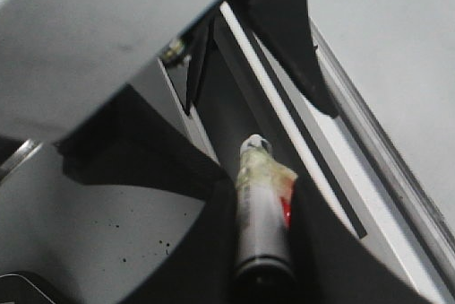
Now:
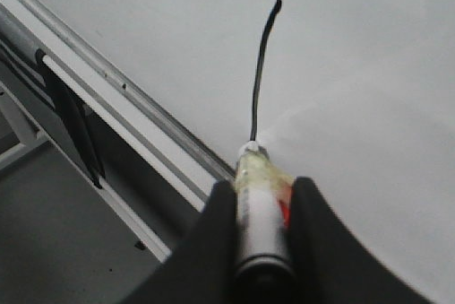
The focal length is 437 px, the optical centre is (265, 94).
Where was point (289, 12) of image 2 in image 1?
out of view
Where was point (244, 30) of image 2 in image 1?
out of view
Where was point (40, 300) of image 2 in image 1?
[83, 187]
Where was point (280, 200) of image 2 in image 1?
moved
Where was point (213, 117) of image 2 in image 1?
[433, 125]
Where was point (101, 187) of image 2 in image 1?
[190, 116]
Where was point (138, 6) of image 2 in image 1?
out of view
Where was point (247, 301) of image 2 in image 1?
on the gripper
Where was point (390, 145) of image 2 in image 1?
out of view
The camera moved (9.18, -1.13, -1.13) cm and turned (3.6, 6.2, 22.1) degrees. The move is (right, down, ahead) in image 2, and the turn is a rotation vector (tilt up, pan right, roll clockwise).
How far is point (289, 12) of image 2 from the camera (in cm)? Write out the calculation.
Same point in image 1: out of view, so can't triangulate
Depth ~ 15.1 cm
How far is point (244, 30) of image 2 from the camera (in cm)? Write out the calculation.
Same point in image 1: out of view, so can't triangulate
Depth ~ 17.5 cm
